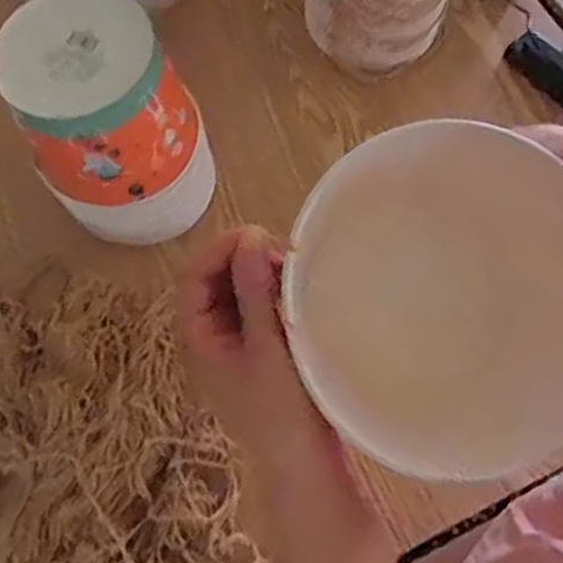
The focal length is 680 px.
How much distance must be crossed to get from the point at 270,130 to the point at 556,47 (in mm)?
344

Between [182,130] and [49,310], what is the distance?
0.725 ft

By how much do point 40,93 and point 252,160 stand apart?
28.5 centimetres

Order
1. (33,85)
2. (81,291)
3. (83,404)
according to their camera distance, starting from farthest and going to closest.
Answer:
(81,291) → (83,404) → (33,85)

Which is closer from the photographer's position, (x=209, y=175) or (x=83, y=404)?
(x=83, y=404)

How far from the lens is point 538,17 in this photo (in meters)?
0.773

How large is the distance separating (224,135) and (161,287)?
0.190 m

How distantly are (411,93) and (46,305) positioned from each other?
1.494 ft

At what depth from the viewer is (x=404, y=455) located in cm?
32.3

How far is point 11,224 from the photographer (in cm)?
71.8

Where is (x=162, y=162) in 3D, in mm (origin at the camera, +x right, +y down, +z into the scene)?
(-105, -106, 597)

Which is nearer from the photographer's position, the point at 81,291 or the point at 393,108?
the point at 81,291

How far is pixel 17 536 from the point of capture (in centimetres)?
58.6

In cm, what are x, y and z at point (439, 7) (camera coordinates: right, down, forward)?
(17.8, -30.8, 72.7)

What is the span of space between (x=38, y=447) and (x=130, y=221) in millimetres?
219

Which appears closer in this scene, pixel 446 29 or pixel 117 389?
pixel 117 389

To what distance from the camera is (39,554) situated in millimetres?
583

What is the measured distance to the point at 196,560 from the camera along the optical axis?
61.8 centimetres

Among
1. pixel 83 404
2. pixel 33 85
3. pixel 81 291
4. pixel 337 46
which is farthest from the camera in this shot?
pixel 337 46

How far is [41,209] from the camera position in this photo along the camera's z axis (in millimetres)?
725

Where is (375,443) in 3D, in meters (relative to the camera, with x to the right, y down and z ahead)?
(0.043, 0.072, 0.321)

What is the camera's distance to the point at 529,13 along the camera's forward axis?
779mm

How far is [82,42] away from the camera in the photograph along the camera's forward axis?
1.766ft
